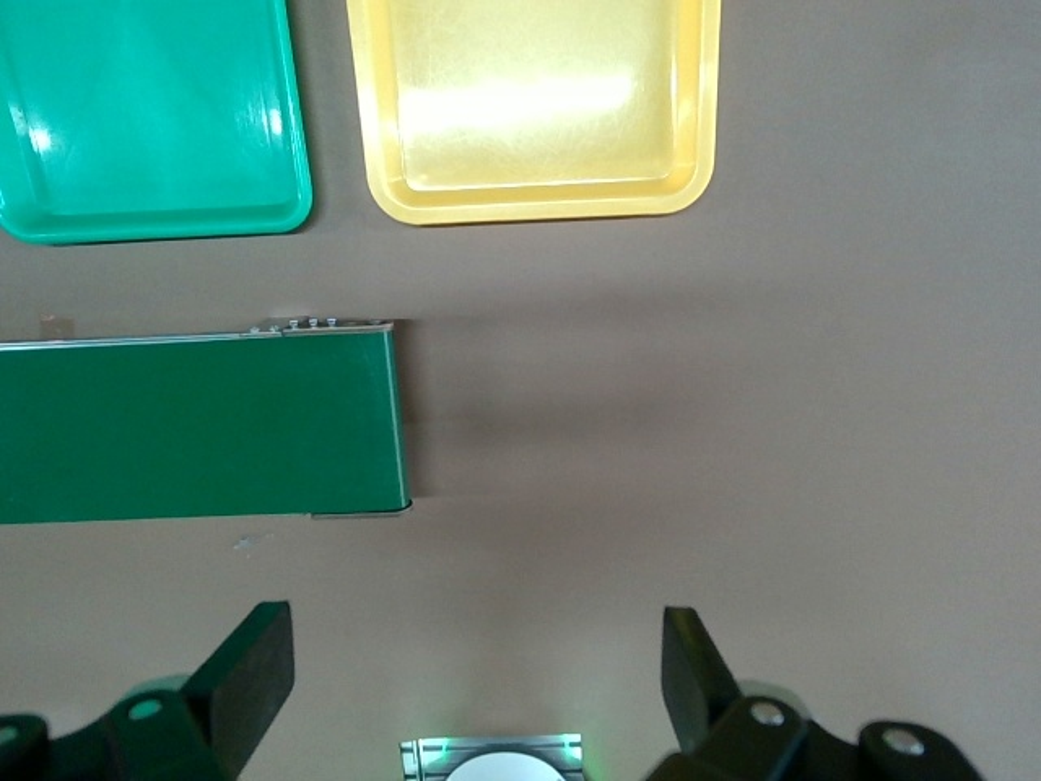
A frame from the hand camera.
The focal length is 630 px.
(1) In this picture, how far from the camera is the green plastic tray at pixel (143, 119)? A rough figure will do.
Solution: 492 mm
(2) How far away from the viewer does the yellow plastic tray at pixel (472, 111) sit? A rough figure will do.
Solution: 489 mm
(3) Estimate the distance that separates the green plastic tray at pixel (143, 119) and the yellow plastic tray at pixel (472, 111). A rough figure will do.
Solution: 260 mm
